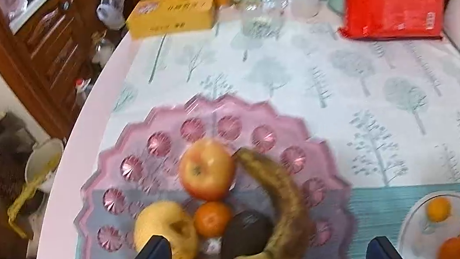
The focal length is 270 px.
(1) To slide the pink dish at pixel x=136, y=173 to the horizontal centre of the photo, which way should it move, left or right?
Solution: Right.
(2) For a person facing the camera, which one is on their right, the apple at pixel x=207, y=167 or the banana?
Solution: The apple.
(3) A caption banner slides in from one edge of the photo. From which edge, bottom or top, must it come to cover the apple before the banana?
Solution: Top.
(4) Passing an item from the spot of the apple to the spot of the banana, which image direction does it move: left or right?
Solution: Right.
